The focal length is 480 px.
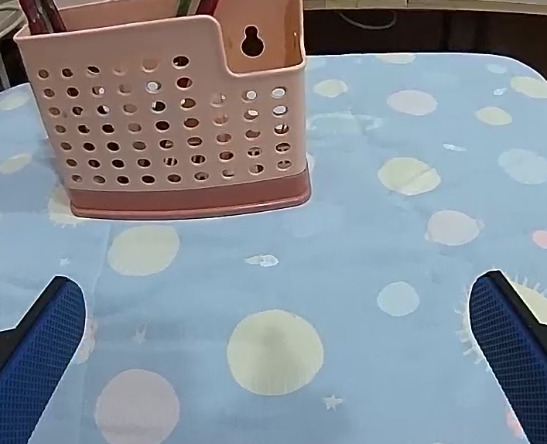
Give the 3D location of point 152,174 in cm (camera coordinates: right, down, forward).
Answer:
(-8.4, -3.1, 32.2)

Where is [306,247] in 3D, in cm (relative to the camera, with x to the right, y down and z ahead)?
(2.2, 1.7, 31.5)

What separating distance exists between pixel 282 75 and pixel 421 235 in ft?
0.461

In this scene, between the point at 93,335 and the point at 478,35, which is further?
the point at 478,35

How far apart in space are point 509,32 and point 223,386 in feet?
2.559

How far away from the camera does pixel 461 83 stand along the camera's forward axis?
46.3 cm

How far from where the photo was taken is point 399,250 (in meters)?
0.307

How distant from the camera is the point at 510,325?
9.4cm

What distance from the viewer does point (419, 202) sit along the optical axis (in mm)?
337

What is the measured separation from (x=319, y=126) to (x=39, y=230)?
252mm

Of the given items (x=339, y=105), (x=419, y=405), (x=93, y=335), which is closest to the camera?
(x=419, y=405)

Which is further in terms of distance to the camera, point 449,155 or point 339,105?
point 339,105

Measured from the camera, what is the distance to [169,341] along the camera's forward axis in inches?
10.57

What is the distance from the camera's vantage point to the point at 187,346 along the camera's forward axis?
0.265 meters

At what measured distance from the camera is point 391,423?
22.5 centimetres

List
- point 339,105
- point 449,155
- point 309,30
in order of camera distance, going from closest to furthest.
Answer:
point 449,155
point 339,105
point 309,30

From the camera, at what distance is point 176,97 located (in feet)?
0.926

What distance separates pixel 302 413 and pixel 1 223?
275 mm

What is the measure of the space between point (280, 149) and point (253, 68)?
6.5 centimetres

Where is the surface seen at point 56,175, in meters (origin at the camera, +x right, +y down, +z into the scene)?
(-0.190, -0.036, 0.388)

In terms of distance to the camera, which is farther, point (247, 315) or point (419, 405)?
point (247, 315)

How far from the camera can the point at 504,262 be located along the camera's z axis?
0.949 ft

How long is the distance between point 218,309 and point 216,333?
0.66 inches
